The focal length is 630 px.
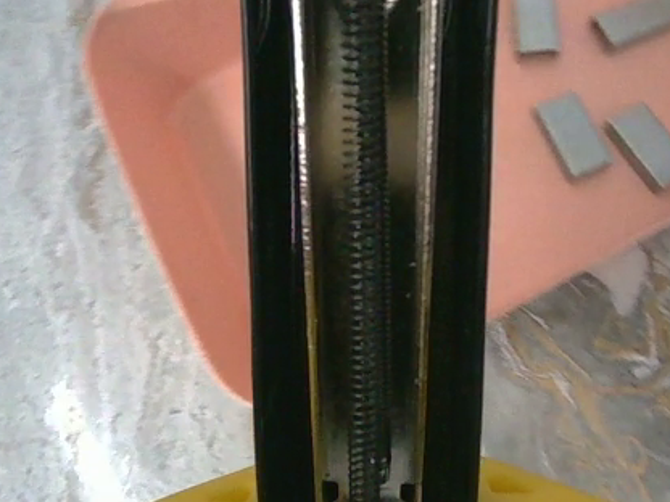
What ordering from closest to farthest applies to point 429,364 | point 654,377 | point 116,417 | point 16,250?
point 429,364 < point 654,377 < point 116,417 < point 16,250

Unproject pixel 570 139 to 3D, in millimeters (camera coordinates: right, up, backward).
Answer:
(70, 33, -185)

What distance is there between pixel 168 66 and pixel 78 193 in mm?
52

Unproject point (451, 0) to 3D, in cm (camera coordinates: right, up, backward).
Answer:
(1.0, 2.1, -5.2)

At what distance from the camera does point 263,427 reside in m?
0.061

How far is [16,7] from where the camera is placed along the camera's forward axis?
0.797ft

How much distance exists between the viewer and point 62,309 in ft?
0.665

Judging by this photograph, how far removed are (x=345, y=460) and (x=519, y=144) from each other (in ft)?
0.493

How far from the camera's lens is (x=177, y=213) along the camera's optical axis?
18.2 cm

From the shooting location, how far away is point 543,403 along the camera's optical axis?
17.1 centimetres

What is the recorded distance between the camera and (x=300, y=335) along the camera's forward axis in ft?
0.195

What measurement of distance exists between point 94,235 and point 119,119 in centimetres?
4.9

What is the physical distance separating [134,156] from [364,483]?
134 mm

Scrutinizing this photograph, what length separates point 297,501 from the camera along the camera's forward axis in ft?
0.207

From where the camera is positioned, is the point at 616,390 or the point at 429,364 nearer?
the point at 429,364

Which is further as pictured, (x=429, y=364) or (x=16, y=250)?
(x=16, y=250)

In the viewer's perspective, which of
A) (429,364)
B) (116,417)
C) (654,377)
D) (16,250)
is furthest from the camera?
(16,250)

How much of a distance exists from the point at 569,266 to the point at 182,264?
0.107m

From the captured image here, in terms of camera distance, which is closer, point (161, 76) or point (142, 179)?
point (142, 179)

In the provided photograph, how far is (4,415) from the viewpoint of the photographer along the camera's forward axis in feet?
0.640

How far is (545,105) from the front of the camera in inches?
7.46

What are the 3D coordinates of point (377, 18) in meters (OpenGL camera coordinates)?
(0.003, 0.019, -0.051)

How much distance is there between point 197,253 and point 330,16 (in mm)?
133
